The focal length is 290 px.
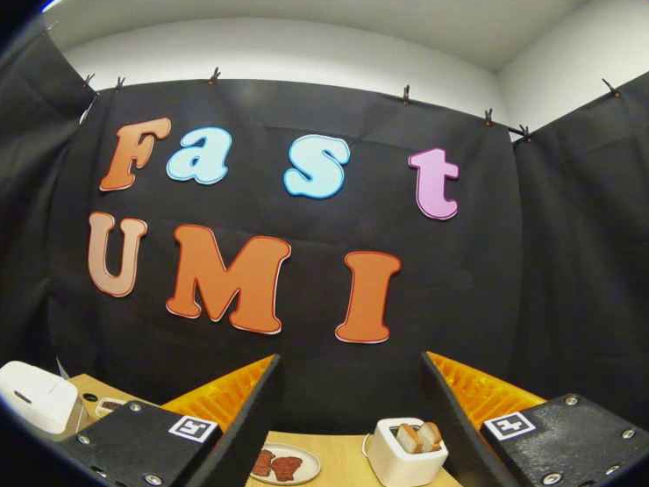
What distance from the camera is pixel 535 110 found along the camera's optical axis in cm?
138.7

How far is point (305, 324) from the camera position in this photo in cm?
81.0

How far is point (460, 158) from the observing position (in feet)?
3.202

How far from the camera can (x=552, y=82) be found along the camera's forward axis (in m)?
1.161

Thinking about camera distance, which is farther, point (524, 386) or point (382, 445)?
point (524, 386)

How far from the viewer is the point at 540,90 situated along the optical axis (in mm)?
1305

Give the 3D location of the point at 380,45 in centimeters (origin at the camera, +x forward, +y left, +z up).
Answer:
(169.0, -39.8, 177.9)

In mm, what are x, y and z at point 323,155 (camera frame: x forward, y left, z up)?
(896, 8, 328)

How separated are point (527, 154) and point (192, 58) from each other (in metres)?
1.820

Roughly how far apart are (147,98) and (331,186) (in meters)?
0.954

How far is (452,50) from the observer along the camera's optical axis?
1.752 meters

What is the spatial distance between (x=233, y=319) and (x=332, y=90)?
1.002 m

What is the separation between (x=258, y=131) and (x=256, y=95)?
20.9 centimetres

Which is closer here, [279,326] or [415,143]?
[279,326]

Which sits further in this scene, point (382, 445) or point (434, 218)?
point (434, 218)

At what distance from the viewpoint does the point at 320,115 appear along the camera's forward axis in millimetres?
940

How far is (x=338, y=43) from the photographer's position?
1628mm

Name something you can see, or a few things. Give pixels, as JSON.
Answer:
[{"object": "white toaster", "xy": [405, 454]}, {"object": "rice cooker", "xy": [34, 397]}]
